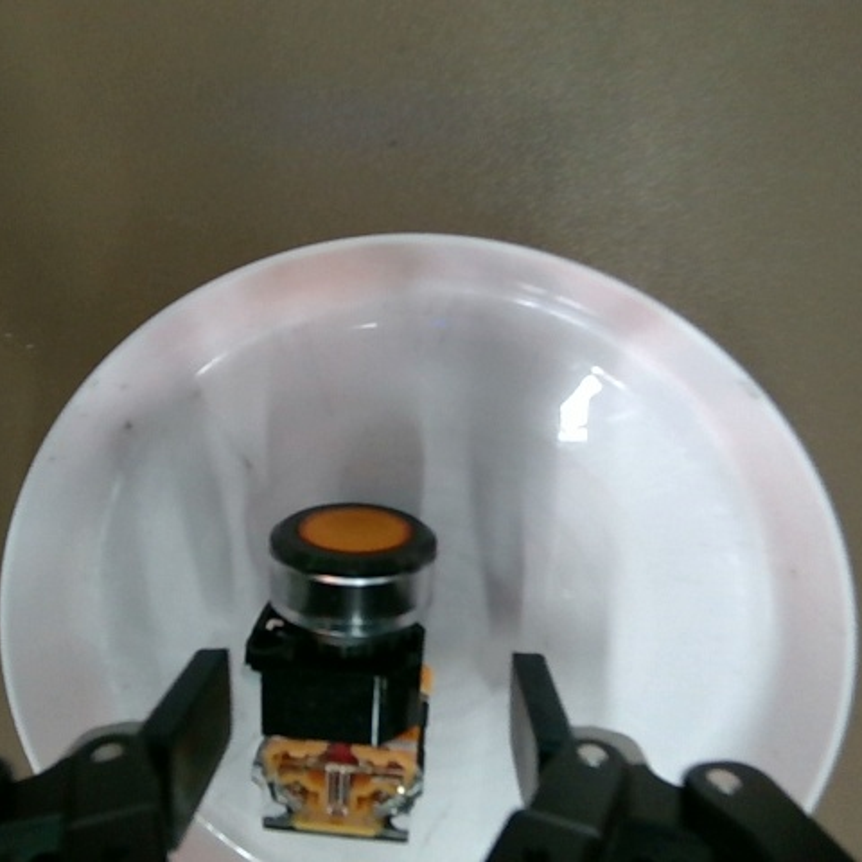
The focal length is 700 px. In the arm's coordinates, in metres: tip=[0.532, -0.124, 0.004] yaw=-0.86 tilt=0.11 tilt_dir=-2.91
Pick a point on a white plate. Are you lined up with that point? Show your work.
White plate: pixel (625, 507)
Spot straight below the gripper: (375, 686)
Gap right in the picture ≈ 0.057 m
Gap up in the picture ≈ 0.043 m
Picture right, in the arm's axes = (cos(yaw), sin(yaw)) = (cos(-0.86), sin(-0.86)) = (0.652, -0.758)
Picture up, in the arm's axes = (-sin(yaw), cos(yaw)) = (0.758, 0.652)
Move = gap right × picture right + gap up × picture up = 0.057 × (0.652, -0.758) + 0.043 × (0.758, 0.652) = (0.070, -0.015) m
New position = tip + move = (0.532, -0.124) + (0.070, -0.015) = (0.602, -0.139) m
Length of the move = √(0.070² + (-0.015)²) = 0.072 m
Lined up (within 0.02 m)? 0.072 ≥ 0.02, so no
